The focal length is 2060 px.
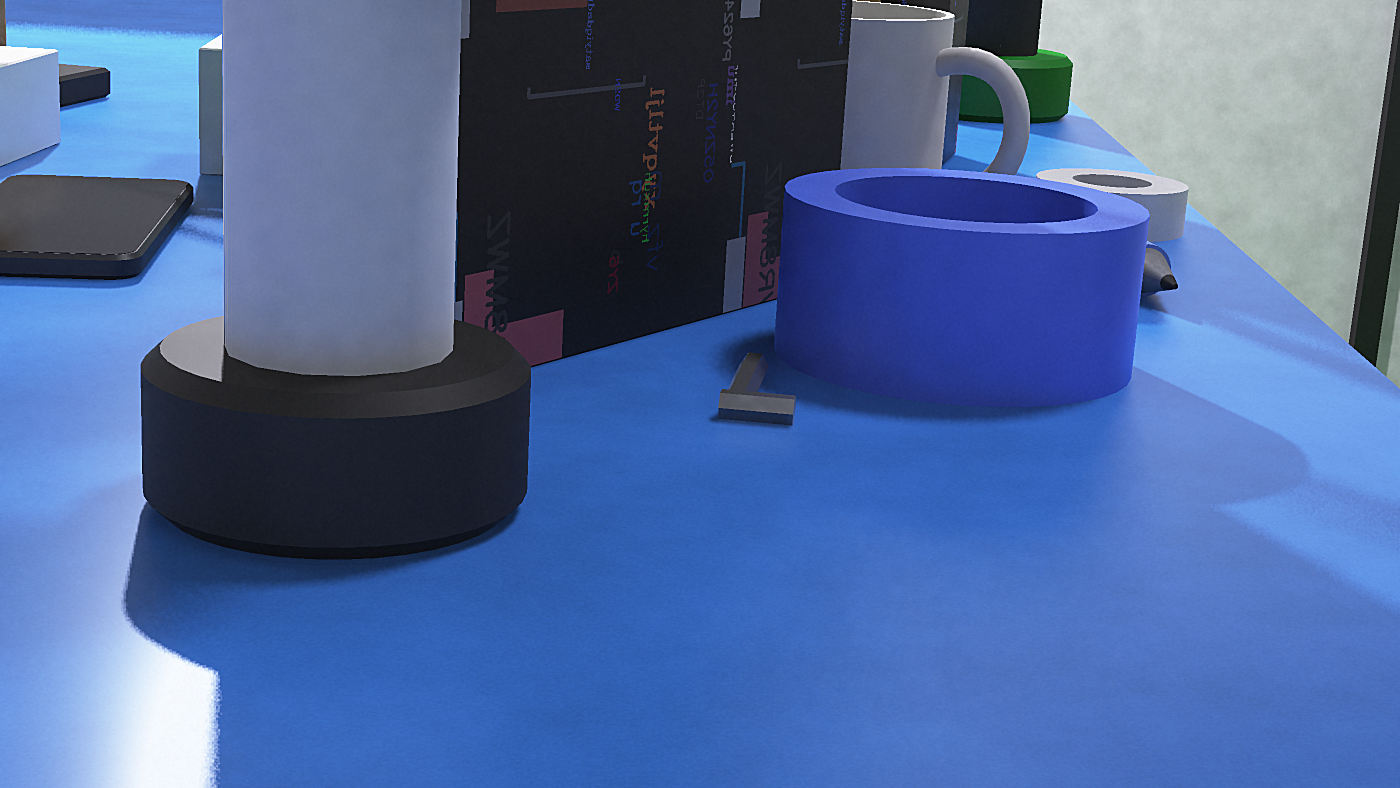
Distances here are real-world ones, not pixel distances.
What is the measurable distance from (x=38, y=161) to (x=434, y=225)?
0.480 metres

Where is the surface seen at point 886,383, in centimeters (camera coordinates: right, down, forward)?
(5.1, -0.3, 56.2)

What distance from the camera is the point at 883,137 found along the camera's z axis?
29.65 inches

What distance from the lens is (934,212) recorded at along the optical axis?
636 mm

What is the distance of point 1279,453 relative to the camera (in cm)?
53.0

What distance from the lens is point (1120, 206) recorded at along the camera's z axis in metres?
0.597

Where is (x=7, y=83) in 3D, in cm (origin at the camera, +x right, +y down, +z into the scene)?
(-27.9, -12.5, 83.0)

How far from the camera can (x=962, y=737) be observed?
13.80 inches

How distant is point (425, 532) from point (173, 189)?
0.382 metres

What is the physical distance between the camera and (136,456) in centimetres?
47.5

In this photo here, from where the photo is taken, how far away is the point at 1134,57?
12.516 ft

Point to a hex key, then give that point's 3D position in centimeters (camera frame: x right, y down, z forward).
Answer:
[751,401], at (1.3, 0.2, 52.9)

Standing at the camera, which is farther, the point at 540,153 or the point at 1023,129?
the point at 1023,129

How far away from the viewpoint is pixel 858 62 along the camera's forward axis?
743mm

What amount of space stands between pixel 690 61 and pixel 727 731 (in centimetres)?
30.1

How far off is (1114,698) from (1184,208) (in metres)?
0.485

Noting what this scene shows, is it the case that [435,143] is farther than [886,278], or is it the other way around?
[886,278]

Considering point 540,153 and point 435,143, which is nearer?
point 435,143
